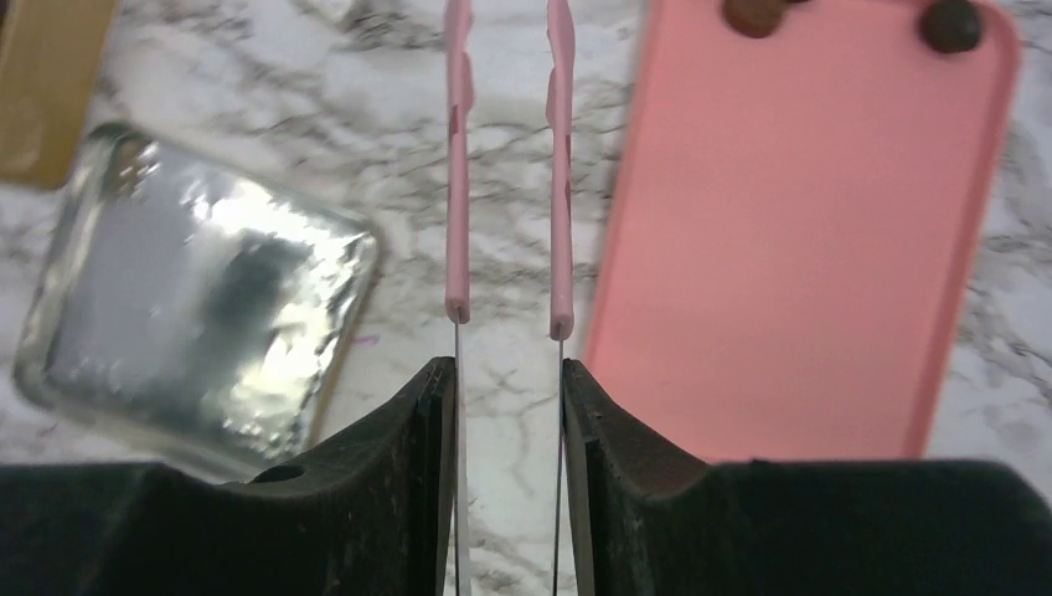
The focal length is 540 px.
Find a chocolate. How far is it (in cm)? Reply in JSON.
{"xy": [944, 40], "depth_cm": 31.0}
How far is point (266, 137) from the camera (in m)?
0.33
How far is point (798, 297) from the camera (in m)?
0.33
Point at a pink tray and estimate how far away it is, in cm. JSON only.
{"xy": [816, 133], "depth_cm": 32.6}
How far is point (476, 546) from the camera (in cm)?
35.0
